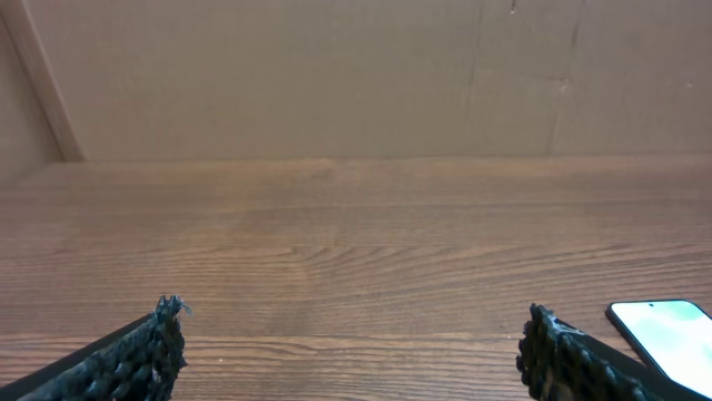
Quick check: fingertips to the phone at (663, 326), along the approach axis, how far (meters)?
Measured along the approach axis, the fingertips are short of the phone at (663, 326) by 0.146 meters.
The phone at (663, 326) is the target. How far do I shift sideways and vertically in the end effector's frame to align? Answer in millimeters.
The sideways and vertical offset from the gripper's axis to the phone at (663, 326) is 250 millimeters right and 147 millimeters down.
